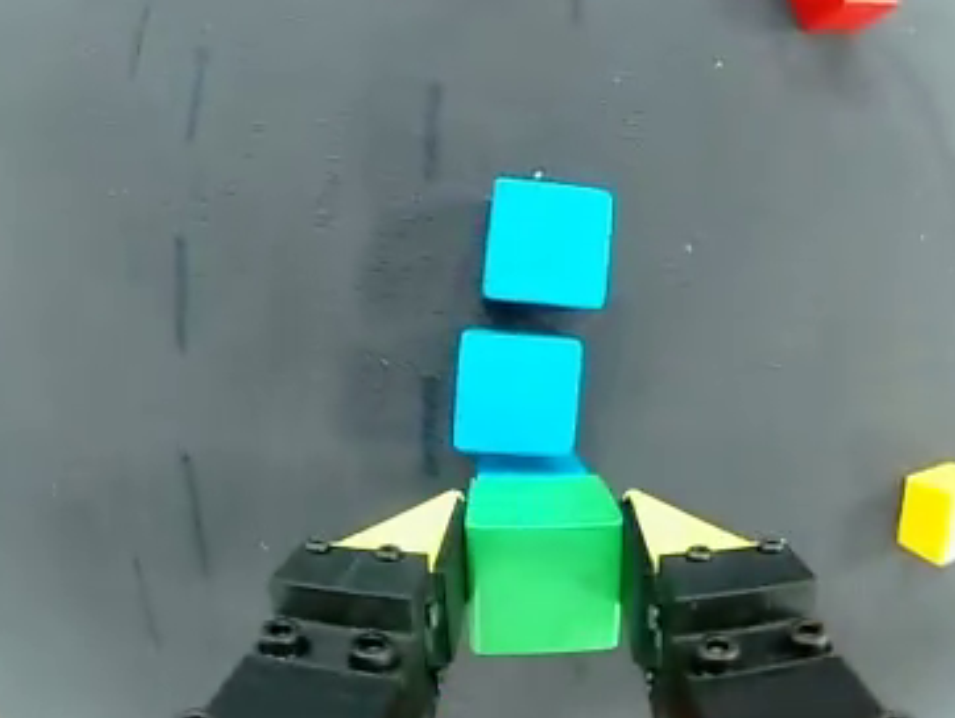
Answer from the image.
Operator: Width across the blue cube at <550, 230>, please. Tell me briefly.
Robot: Roughly 3.0 centimetres.
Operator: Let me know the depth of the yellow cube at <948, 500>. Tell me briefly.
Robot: That's 15.4 centimetres.
